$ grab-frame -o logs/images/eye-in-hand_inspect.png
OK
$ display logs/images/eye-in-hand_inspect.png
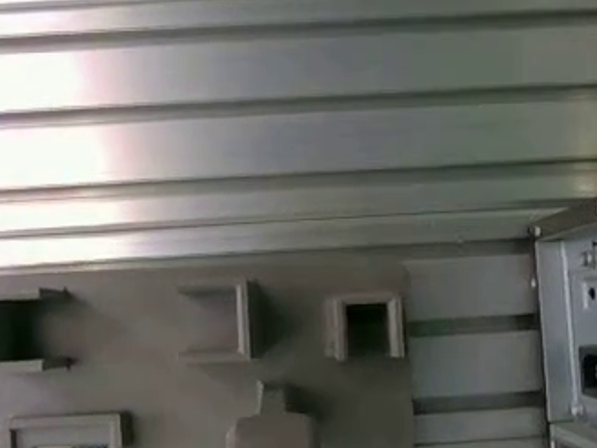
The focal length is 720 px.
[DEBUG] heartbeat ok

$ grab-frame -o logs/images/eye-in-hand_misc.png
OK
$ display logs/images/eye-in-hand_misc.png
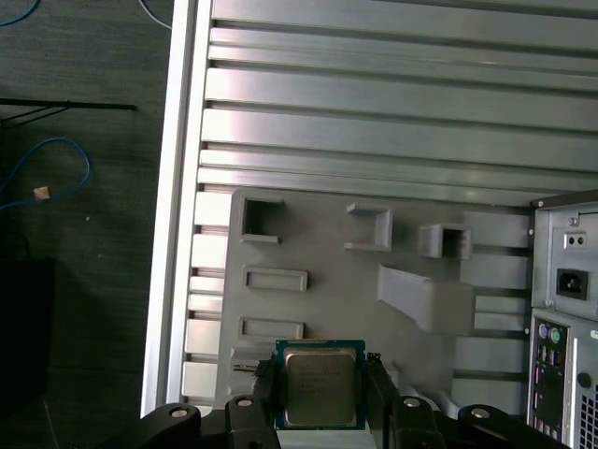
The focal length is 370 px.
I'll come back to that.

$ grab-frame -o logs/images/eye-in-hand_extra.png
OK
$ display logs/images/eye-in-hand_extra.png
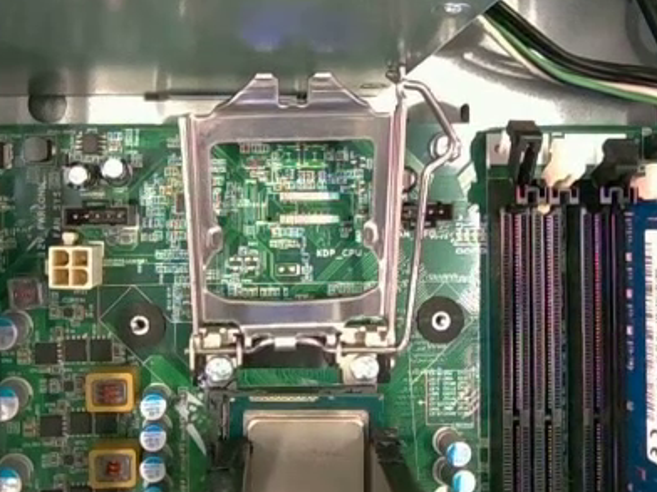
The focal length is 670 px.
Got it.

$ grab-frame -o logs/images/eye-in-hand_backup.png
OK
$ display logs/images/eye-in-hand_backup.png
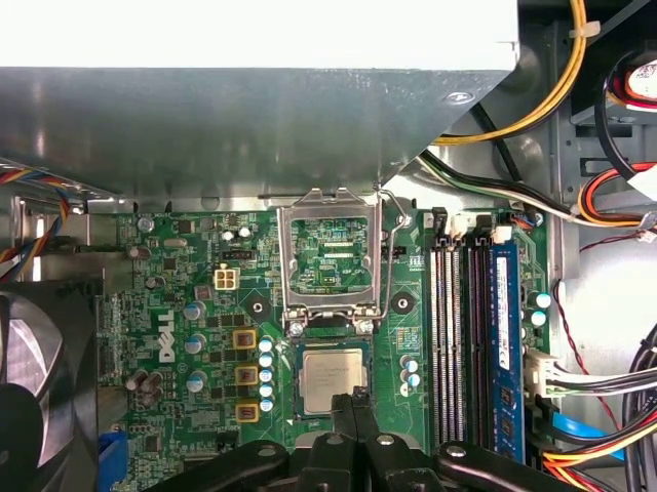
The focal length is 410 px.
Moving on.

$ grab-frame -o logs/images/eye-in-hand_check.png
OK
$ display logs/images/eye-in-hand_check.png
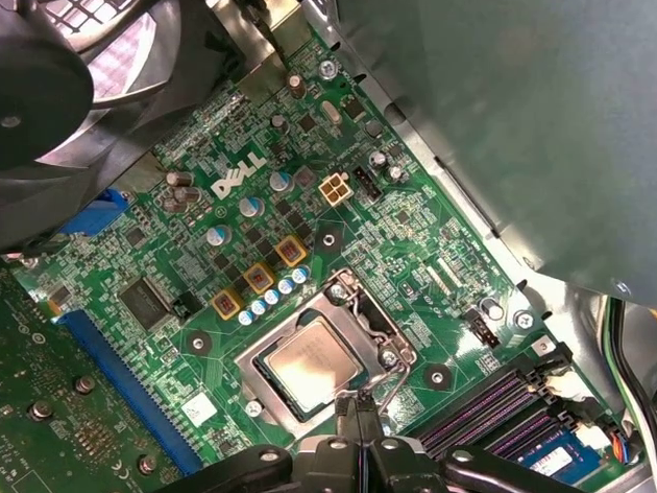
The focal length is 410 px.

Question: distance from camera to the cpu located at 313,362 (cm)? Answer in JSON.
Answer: {"value_cm": 17.7}

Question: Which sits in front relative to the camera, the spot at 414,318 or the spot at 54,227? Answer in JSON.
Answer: {"value": "spot at 54,227"}

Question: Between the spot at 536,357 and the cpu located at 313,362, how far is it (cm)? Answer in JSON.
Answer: {"value_cm": 9.5}

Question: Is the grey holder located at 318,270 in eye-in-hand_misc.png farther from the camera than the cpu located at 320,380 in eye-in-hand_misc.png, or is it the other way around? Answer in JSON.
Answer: {"value": "grey holder"}

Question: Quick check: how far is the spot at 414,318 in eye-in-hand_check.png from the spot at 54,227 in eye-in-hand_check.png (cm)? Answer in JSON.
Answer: {"value_cm": 13.7}

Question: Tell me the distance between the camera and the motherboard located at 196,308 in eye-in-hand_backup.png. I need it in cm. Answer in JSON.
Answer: {"value_cm": 20.0}

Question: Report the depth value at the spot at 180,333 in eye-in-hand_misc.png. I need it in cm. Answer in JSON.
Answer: {"value_cm": 34.4}

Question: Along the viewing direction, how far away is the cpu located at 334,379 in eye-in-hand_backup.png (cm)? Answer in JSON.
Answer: {"value_cm": 20.6}

